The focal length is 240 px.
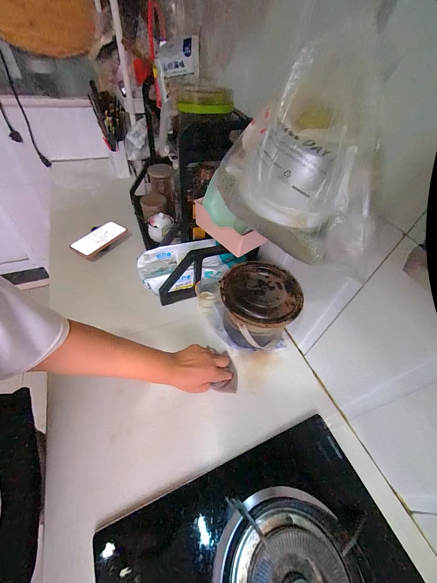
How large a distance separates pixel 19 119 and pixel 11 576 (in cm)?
127.3

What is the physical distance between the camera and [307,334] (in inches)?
21.40

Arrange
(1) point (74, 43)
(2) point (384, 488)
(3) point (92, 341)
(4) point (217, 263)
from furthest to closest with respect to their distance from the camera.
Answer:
(1) point (74, 43) > (4) point (217, 263) > (2) point (384, 488) > (3) point (92, 341)

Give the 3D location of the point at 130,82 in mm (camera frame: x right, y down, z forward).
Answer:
(-259, -618, 697)

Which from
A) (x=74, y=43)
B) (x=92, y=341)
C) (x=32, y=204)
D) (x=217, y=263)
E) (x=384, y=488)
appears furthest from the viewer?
(x=32, y=204)

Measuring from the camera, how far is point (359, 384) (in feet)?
1.424

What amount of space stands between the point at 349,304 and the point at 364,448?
11.41 inches

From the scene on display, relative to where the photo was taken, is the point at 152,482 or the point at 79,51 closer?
the point at 152,482

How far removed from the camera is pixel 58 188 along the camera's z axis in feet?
3.540

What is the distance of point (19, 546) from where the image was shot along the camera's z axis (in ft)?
1.149

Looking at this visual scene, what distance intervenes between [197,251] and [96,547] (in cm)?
51.6

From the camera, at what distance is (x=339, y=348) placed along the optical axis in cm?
45.8

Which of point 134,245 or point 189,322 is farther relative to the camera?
point 134,245

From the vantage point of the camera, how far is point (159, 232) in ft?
2.361

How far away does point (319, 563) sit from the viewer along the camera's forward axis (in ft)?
1.078

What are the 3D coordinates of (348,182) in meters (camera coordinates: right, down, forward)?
(0.141, -0.118, 0.256)

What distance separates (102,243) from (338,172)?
0.664 meters

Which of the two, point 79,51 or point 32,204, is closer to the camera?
point 79,51

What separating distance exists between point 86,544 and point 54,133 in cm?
124.0

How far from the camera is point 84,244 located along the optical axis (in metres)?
0.688

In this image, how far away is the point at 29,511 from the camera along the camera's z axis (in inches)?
14.82

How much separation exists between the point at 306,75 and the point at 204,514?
1.954 ft

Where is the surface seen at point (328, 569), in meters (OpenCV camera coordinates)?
(0.151, 0.380, 0.322)
